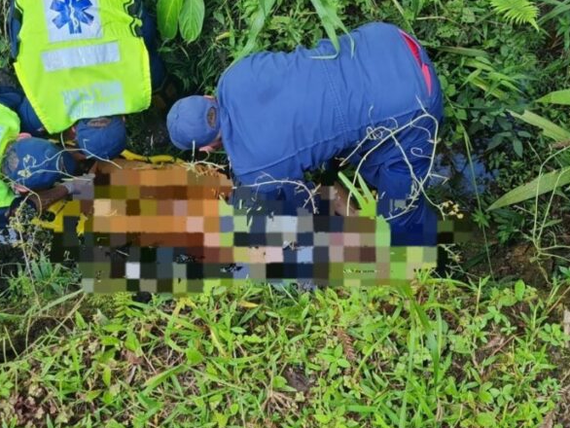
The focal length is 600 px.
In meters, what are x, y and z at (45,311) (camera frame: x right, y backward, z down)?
(-1.01, -2.51, 0.41)

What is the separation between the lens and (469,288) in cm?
248

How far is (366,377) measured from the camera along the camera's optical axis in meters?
2.24

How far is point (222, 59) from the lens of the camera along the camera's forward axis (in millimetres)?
3393

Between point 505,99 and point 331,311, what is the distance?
1.56 meters

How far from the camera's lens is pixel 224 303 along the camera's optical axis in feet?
7.78

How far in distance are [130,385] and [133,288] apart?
42cm

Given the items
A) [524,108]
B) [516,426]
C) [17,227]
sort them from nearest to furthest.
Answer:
[516,426] → [17,227] → [524,108]

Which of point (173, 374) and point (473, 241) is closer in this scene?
point (173, 374)

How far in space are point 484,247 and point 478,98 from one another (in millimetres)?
791

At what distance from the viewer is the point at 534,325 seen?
224cm

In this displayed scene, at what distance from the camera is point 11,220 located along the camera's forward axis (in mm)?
2738

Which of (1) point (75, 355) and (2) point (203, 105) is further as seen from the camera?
(2) point (203, 105)

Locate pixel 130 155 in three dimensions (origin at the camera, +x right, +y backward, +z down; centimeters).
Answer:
(-85, -328, -32)

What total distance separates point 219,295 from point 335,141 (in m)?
0.91

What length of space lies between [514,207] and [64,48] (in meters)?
2.41

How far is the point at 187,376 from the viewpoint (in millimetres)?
2289

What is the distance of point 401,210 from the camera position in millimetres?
2820

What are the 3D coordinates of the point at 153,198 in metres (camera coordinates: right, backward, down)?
(-0.67, -3.02, -0.08)

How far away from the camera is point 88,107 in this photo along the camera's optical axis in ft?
9.85

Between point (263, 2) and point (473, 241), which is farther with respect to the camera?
point (473, 241)

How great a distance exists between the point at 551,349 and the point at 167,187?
6.20 ft

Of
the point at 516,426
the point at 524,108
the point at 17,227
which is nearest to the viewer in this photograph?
the point at 516,426
